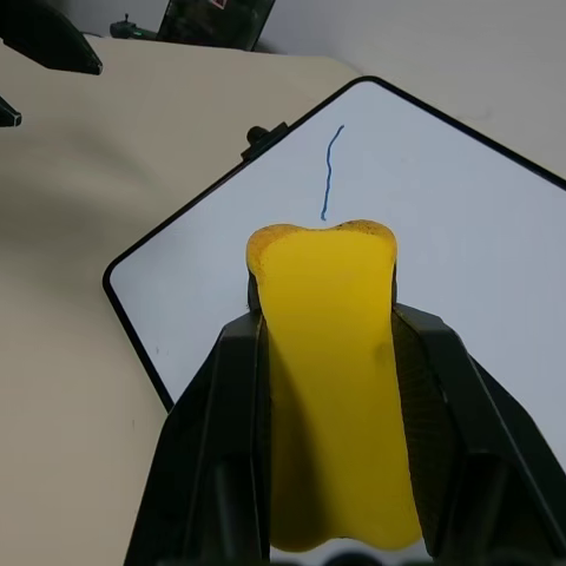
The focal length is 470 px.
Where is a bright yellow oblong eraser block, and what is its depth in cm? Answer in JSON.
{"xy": [341, 480], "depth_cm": 8.7}
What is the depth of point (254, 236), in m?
0.106
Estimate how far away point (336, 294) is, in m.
0.097
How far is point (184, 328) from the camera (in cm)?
23.2
